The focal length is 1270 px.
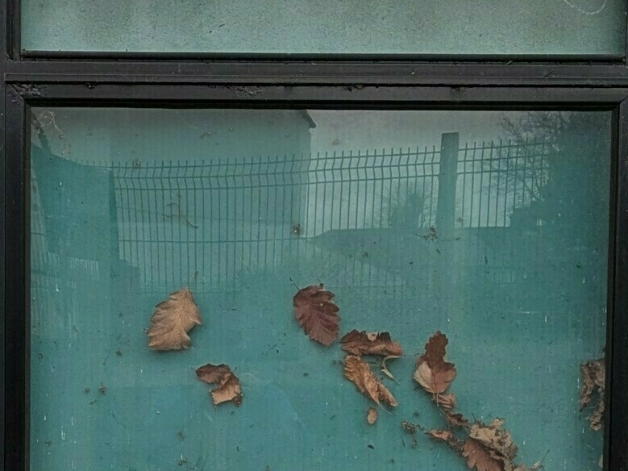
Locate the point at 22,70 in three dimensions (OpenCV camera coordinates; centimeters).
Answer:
(-50, -28, 222)

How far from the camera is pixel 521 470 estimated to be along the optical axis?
220 centimetres

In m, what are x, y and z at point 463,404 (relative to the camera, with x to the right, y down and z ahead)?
(0.27, 0.30, 2.22)

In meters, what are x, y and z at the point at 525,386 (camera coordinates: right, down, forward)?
(0.37, 0.27, 2.21)

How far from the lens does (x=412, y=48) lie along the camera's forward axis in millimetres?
2203

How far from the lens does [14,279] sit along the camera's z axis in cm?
222

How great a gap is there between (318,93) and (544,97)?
0.39 meters

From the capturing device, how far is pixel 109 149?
226 cm

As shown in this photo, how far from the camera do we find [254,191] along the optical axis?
2.25 metres

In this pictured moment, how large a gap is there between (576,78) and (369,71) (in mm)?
353

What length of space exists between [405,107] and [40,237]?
68 centimetres

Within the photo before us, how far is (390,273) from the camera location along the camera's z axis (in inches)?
88.3

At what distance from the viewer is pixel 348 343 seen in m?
2.24

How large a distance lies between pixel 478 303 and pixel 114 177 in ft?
2.24

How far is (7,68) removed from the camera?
2.23 meters

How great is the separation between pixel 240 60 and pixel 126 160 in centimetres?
27

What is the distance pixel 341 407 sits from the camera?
224cm

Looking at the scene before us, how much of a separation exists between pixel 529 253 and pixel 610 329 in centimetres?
20
